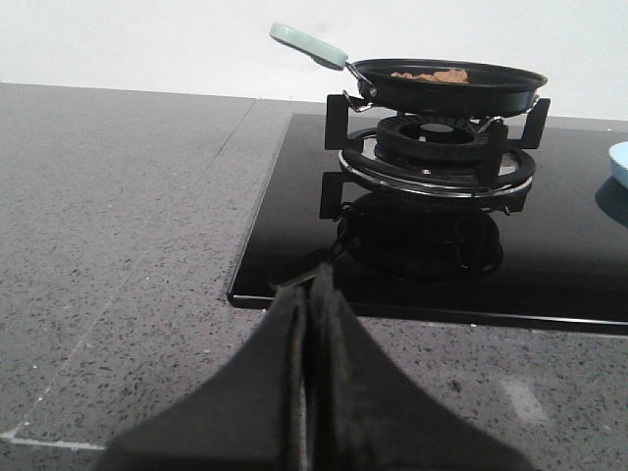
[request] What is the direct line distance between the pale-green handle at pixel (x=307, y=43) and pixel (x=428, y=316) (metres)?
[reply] 0.221
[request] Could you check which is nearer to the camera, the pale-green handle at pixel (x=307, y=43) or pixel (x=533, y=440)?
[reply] pixel (x=533, y=440)
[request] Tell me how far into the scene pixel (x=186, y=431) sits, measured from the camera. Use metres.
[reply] 0.058
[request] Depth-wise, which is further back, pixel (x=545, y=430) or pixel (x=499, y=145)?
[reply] pixel (x=499, y=145)
